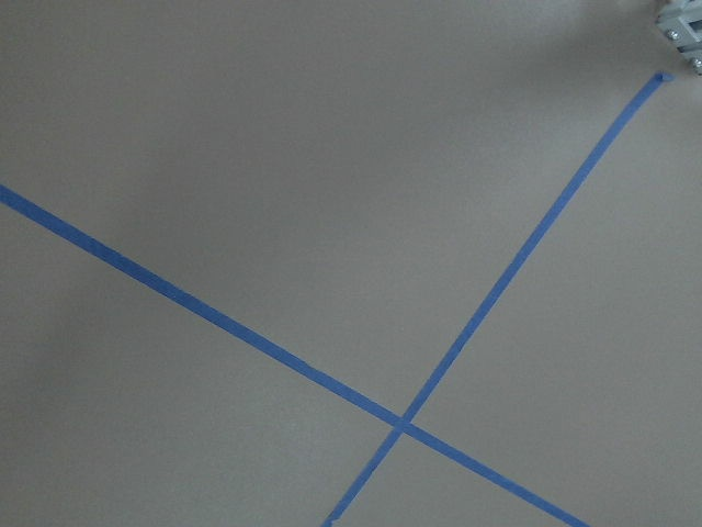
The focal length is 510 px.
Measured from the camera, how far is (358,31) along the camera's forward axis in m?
0.346

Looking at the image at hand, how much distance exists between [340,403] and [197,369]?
11.4cm

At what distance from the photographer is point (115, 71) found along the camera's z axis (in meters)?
0.319

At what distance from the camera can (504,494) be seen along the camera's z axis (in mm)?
468

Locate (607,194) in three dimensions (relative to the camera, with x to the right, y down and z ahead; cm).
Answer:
(21.0, -5.9, 41.9)

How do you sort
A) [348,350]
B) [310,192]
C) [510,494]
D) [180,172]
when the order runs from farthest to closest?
1. [510,494]
2. [348,350]
3. [310,192]
4. [180,172]

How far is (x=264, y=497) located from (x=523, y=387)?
0.237 m

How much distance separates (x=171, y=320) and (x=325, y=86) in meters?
0.196

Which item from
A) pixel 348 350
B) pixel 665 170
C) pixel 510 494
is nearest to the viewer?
pixel 348 350

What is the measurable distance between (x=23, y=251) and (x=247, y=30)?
0.204 metres

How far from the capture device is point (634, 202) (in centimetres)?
42.7

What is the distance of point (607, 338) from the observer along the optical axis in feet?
1.489

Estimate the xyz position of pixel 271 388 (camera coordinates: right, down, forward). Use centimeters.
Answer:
(-6.1, 9.3, 39.2)

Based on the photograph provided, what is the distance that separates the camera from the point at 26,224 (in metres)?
0.327

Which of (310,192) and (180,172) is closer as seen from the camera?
(180,172)

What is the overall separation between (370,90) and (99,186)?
19.2cm

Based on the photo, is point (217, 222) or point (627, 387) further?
point (627, 387)

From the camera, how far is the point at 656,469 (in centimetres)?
50.5

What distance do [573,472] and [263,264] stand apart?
13.96 inches

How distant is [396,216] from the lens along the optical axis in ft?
1.256

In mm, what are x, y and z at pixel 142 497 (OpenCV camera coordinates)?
(-160, 176, 388)

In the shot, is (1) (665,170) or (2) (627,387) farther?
(2) (627,387)

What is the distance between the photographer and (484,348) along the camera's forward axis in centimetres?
42.7
